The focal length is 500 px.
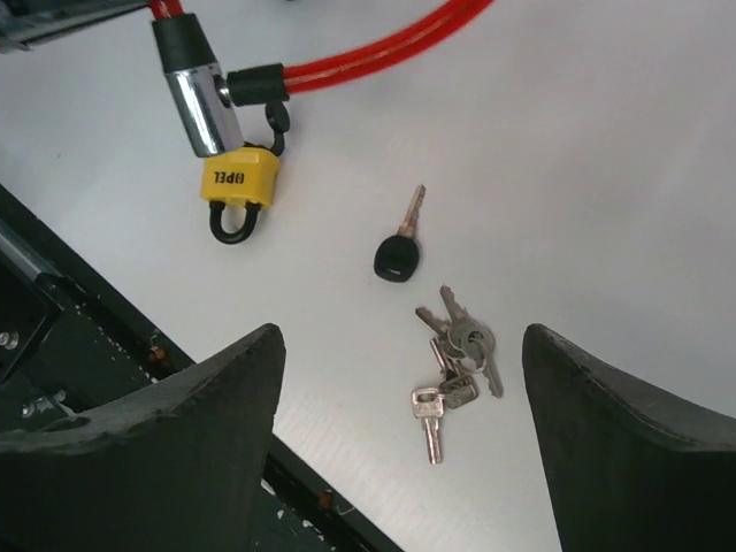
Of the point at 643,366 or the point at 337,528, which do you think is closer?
the point at 643,366

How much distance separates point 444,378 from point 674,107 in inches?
7.91

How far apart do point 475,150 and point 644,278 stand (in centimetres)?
12.3

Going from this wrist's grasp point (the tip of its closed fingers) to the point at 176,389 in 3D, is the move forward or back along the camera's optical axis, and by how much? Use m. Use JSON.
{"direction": "back", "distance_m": 0.050}

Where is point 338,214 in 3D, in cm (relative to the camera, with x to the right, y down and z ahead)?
(-1.8, -4.0, 32.3)

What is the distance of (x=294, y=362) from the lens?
30.8 cm

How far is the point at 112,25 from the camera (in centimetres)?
44.6

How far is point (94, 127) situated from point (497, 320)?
14.28 inches

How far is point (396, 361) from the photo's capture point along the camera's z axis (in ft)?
0.94

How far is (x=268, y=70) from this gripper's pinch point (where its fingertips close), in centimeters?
14.3

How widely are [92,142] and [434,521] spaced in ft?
1.27

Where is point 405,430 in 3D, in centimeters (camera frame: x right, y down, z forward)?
(2.1, 8.6, 27.5)

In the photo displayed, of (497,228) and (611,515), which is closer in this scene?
(611,515)

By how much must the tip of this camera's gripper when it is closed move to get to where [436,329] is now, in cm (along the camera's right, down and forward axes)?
(2.9, 1.2, 13.2)

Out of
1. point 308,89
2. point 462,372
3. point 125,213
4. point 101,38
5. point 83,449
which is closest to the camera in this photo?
point 83,449

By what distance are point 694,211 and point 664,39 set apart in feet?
0.36

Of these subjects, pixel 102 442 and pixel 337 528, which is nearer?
pixel 102 442

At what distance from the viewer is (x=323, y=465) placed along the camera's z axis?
0.941ft

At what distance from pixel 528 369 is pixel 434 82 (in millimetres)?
238

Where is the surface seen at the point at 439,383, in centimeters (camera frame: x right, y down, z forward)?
(4.1, 6.0, 27.5)

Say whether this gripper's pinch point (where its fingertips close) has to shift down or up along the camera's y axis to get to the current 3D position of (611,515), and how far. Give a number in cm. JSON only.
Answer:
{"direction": "down", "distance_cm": 2.4}

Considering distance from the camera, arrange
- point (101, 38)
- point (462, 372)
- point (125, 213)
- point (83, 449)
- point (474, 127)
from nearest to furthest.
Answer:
point (83, 449)
point (462, 372)
point (474, 127)
point (125, 213)
point (101, 38)

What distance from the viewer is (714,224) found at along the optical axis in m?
0.24

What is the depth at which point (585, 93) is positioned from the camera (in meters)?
0.28

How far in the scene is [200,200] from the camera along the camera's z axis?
364 millimetres

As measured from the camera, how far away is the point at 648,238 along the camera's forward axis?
0.25 meters

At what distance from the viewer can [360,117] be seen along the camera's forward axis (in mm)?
335
